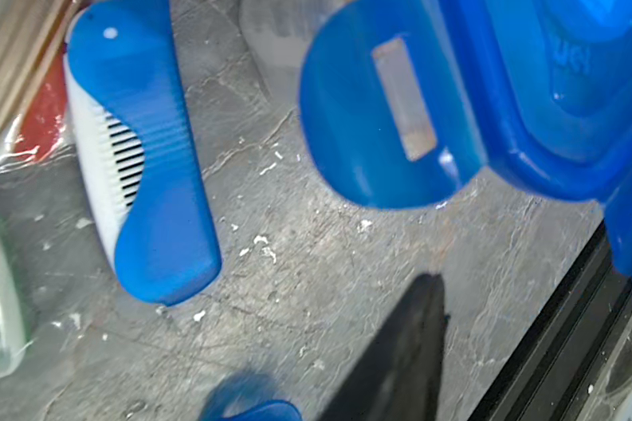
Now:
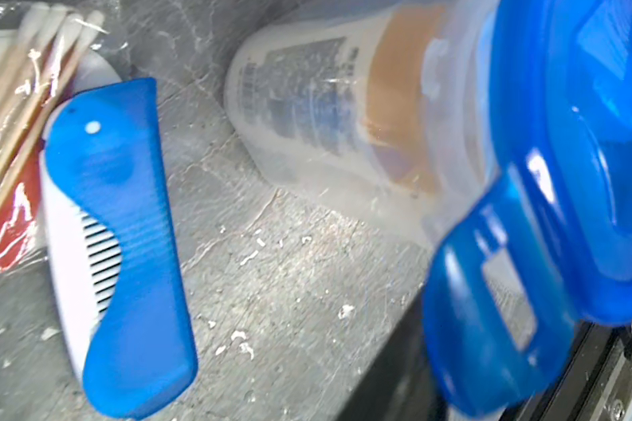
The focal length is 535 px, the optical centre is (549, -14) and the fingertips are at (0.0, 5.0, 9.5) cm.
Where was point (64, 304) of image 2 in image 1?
[94, 196]
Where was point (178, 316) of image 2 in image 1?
[201, 214]
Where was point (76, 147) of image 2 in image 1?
[96, 51]
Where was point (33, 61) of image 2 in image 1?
out of view
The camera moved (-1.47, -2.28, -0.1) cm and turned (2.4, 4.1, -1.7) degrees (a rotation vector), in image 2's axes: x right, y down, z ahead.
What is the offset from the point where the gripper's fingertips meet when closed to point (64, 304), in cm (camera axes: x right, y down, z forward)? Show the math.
Same point in image 1: (94, 196)
Lens distortion: small
Without the rotation = (94, 196) rotated by (-2.4, -4.1, 1.7) degrees = (7, 222)
Disparity in y = 222 − 304 = -82 px
Pixels from centre = 222 − (-14) = 236 px
Depth = (focal length × move down − pixels from centre × move ahead) / disparity = (535 × (-2.28) − 236 × (-0.1)) / (-82) = (-1219.8 − (-23.6)) / (-82) = -1196.2 / (-82) = 14.6 cm
Right of the camera ≈ -13.3 cm
Down from the camera ≈ 8.1 cm
Offset = (right, down, depth) − fingertips = (-13.3, 8.1, 14.6) − (0.0, 5.0, 9.5) = (-13.3, 3.1, 5.1) cm
Between the fingers? no
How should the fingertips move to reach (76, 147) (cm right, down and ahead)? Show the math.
Same point in image 1: (96, 51)
Lens distortion: small
Without the rotation = (96, 51) rotated by (-2.4, -4.1, 1.7) degrees = (21, 64)
Disparity in y = 64 − 147 = -83 px
Pixels from centre = 64 − (-14) = 78 px
Depth = (focal length × move down − pixels from centre × move ahead) / disparity = (535 × (-2.28) − 78 × (-0.1)) / (-83) = (-1219.8 − (-7.8)) / (-83) = -1212 / (-83) = 14.6 cm
Right of the camera ≈ -13.0 cm
Down from the camera ≈ 4.1 cm
Offset = (right, down, depth) − fingertips = (-13.0, 4.1, 14.6) − (0.0, 5.0, 9.5) = (-13.0, -0.9, 5.1) cm
Between the fingers? no
